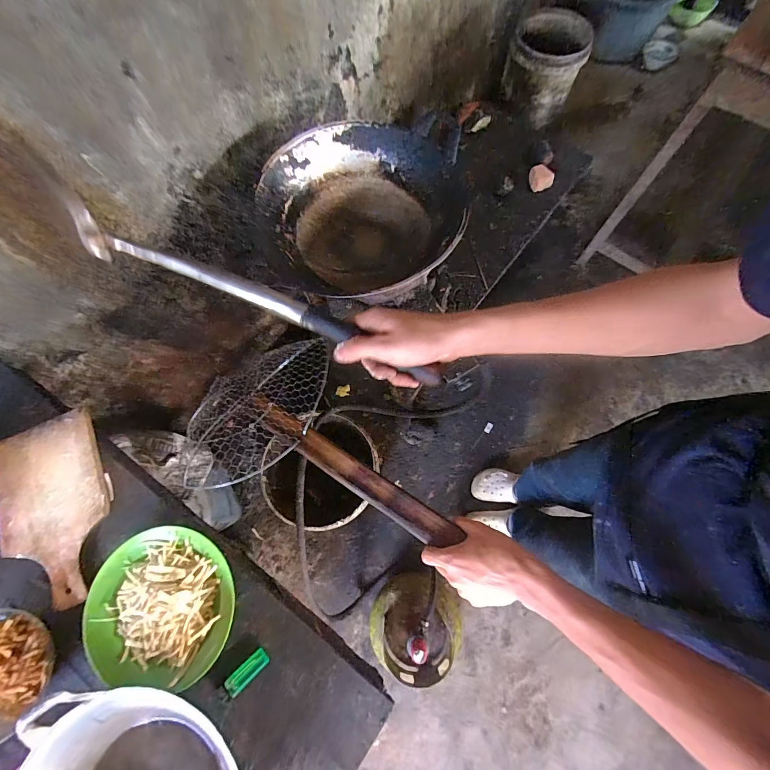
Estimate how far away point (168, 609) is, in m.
0.515
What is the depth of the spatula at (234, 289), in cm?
36.9
